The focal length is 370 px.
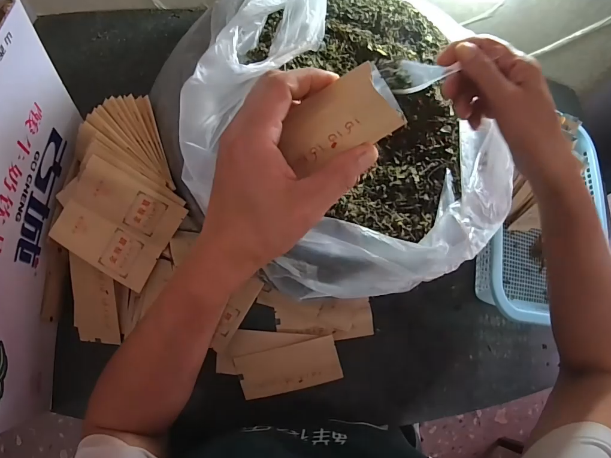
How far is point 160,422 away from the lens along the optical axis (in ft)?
0.864

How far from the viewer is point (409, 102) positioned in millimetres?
343

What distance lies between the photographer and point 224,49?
0.759 ft

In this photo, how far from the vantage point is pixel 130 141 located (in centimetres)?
31.9

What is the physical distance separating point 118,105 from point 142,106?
0.025m

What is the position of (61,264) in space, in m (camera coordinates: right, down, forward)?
(-0.254, 0.043, 0.322)

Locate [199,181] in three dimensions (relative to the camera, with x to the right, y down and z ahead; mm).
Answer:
(-79, -35, 265)

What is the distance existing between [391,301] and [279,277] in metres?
0.191

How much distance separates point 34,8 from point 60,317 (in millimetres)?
525

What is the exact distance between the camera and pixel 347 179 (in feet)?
0.718

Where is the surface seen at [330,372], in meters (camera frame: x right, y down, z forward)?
(0.029, 0.156, 0.379)

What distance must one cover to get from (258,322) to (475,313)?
0.938ft

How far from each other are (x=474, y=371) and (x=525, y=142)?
34.2 cm

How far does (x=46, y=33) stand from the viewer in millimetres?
433

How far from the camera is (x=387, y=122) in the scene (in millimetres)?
209

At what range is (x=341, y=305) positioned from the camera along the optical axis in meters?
0.400

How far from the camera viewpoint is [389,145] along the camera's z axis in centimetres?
34.8
